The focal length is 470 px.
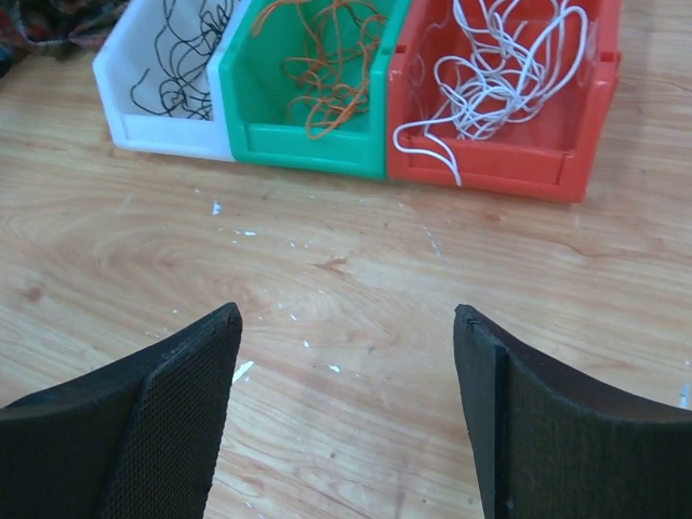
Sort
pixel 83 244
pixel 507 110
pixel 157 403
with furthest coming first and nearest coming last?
pixel 83 244 → pixel 507 110 → pixel 157 403

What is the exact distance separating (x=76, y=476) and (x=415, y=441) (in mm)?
223

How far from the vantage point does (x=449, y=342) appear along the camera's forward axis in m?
0.28

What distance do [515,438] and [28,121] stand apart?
1.900ft

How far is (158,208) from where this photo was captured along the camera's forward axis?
39.4 cm

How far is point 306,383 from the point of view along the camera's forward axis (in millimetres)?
295

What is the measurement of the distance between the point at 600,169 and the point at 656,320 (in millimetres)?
102

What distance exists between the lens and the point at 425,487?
0.25m

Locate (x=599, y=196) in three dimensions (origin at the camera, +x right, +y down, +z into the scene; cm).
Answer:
(16.0, -4.0, 28.5)

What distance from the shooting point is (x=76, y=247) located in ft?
1.33

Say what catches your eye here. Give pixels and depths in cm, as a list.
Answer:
- red bin (507, 162): 26.8 cm

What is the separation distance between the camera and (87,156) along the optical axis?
17.65 inches

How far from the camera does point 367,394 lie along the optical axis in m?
0.28

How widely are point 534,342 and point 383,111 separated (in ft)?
0.54

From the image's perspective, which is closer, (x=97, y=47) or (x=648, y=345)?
(x=648, y=345)

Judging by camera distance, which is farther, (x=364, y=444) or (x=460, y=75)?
(x=460, y=75)

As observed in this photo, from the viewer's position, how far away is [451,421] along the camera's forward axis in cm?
26.1

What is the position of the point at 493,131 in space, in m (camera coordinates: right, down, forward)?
(0.099, -0.086, 0.306)
